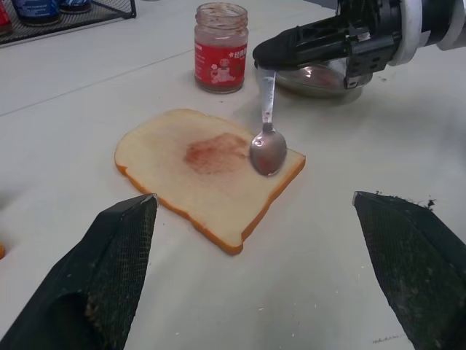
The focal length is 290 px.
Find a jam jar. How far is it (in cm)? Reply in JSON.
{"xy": [220, 30], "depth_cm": 27.7}
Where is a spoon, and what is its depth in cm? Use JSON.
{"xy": [267, 151], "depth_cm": 22.5}
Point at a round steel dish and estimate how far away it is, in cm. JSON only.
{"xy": [319, 76], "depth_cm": 35.4}
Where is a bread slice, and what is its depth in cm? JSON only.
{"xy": [186, 156], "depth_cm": 22.9}
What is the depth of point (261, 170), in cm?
22.3
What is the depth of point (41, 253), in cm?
17.1
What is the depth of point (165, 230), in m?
0.190
